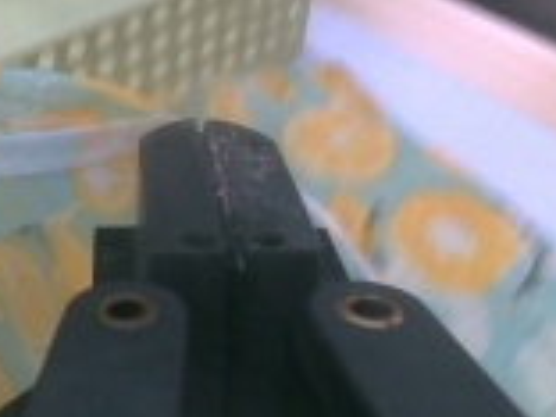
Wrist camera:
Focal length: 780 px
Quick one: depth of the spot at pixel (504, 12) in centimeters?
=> 178.6 centimetres
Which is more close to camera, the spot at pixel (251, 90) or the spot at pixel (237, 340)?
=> the spot at pixel (237, 340)
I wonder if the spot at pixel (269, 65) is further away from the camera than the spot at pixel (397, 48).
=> no
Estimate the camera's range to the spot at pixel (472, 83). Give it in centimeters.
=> 43.9 centimetres
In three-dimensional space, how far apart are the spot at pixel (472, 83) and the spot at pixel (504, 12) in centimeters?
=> 144.7 centimetres
